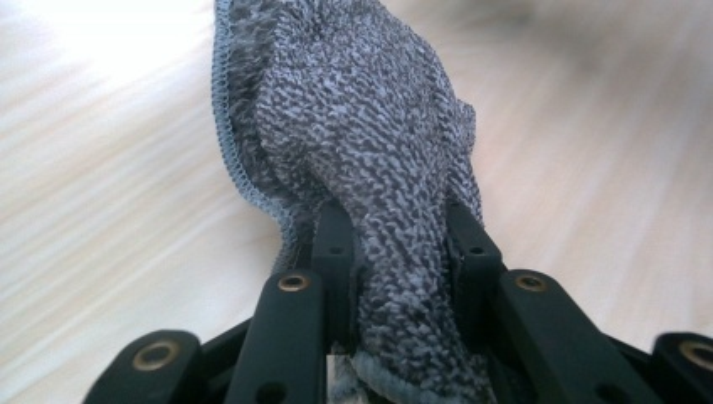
Question: What depth would a depth sensor at the camera report for the grey knitted cloth @ x=362, y=127?
[A] 0.186 m
[B] 0.088 m
Answer: B

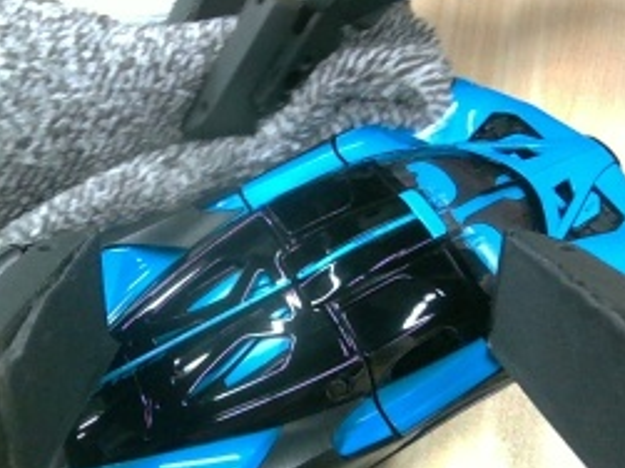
Question: What depth would a depth sensor at the camera report for the cloth @ x=3, y=105?
[A] 0.175 m
[B] 0.501 m
[C] 0.296 m
[D] 0.103 m
Answer: D

